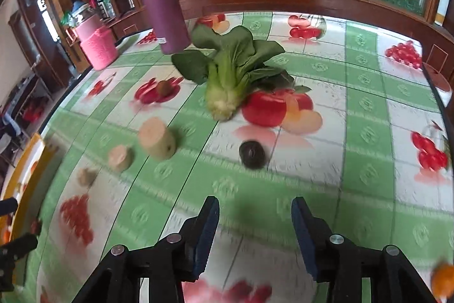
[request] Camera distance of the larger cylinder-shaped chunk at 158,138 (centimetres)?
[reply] roughly 16.8 cm
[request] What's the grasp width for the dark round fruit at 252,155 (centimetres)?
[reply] roughly 2.2 cm
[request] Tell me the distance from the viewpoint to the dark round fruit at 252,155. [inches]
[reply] roughly 6.4 in
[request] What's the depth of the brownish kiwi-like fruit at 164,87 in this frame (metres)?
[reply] roughly 0.233 m
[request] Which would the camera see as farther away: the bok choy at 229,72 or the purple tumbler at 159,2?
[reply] the purple tumbler
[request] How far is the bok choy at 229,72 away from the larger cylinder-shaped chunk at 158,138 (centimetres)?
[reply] roughly 9.8 cm
